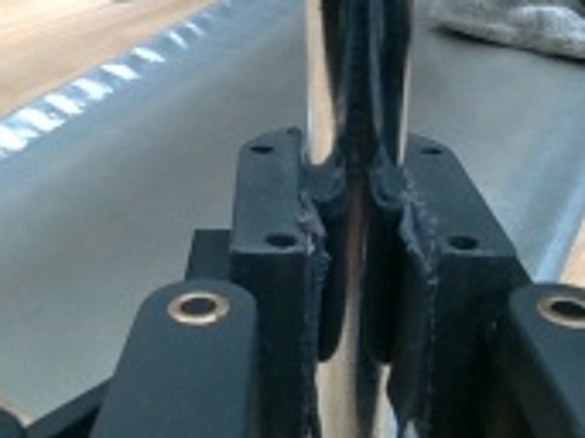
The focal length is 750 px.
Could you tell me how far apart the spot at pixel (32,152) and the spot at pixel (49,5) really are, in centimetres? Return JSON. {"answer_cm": 22.1}
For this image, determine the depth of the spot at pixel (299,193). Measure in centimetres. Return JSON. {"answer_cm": 9.1}
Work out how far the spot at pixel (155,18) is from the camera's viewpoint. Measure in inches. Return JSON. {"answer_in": 19.9}
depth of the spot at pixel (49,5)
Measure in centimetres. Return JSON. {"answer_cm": 53.1}
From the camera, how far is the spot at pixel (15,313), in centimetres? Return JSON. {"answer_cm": 26.4}
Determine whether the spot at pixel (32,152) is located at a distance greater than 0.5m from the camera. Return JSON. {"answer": false}
